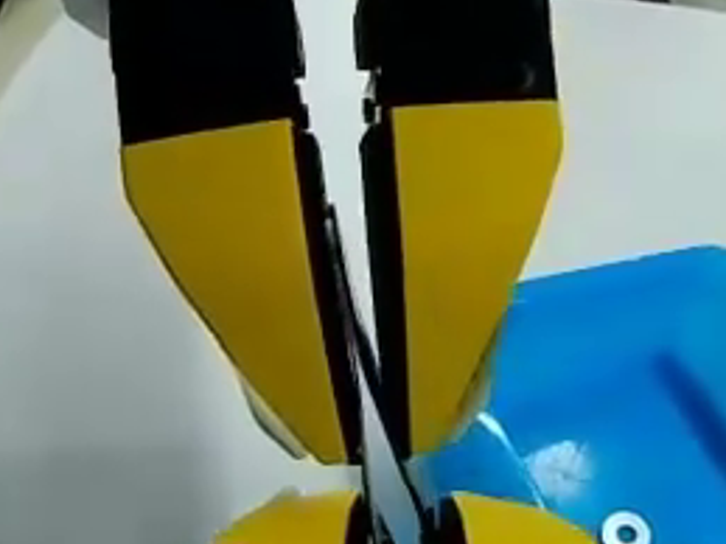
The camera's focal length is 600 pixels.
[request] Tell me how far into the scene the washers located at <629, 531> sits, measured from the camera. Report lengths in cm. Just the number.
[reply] 15.5
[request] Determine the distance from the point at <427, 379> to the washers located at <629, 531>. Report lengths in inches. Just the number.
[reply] 5.0
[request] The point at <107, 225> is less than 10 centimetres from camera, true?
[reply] no
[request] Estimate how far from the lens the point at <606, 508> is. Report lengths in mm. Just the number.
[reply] 162
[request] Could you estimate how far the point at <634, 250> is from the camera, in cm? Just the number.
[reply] 26.6
